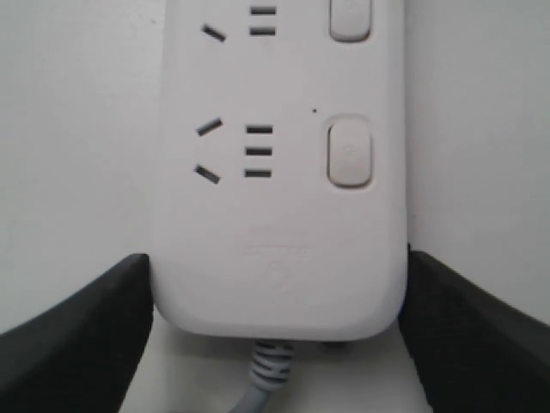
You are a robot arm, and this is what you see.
Gripper-view vertical move to the power strip at (275, 216) = up
the power strip at (275, 216) z distance from camera = 0.11 m
